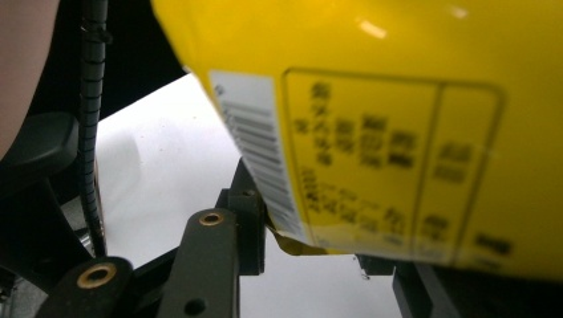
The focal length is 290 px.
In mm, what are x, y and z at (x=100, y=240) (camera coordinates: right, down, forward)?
(-160, 72, 255)

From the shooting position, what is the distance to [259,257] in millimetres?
84

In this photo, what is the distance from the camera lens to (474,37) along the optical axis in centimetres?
3.3

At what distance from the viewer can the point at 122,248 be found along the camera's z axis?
0.778ft

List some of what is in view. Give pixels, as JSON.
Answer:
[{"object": "white barcode strip", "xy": [255, 133]}]

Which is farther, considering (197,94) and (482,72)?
(197,94)

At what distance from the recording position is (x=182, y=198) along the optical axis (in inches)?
10.08

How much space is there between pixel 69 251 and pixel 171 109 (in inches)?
7.30

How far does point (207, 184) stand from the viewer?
0.850 feet

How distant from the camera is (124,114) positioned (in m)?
0.383

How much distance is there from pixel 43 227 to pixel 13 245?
2.2 centimetres

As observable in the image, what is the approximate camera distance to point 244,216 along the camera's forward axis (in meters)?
0.082

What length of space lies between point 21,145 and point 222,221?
22.0 centimetres

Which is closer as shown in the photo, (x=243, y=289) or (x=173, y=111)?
(x=243, y=289)

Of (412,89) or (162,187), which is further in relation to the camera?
(162,187)

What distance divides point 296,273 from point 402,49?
17.2 centimetres

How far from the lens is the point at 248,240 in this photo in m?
0.083

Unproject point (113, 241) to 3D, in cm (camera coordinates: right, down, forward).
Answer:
(-14.3, 7.1, 24.5)
